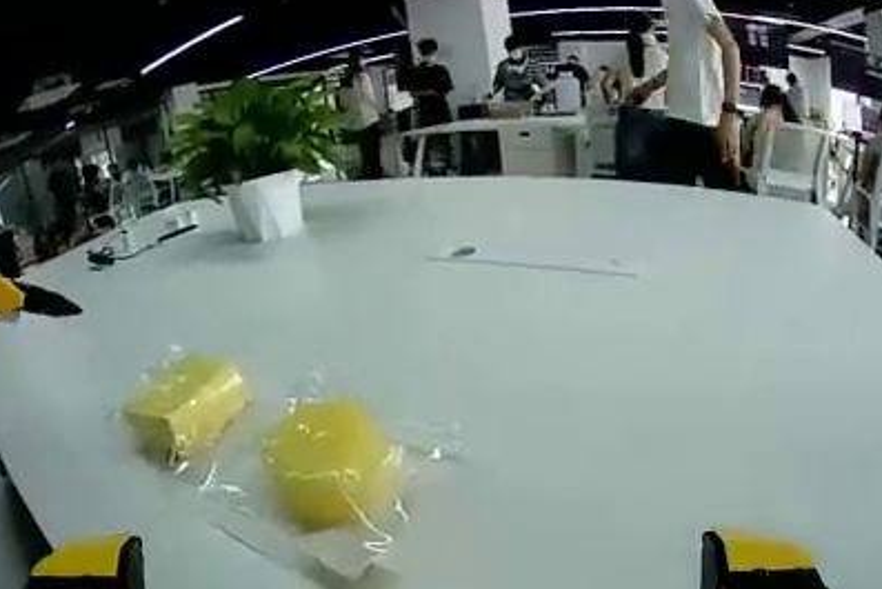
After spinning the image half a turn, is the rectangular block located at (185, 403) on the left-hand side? no
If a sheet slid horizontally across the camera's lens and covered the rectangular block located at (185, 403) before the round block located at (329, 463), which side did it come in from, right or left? left
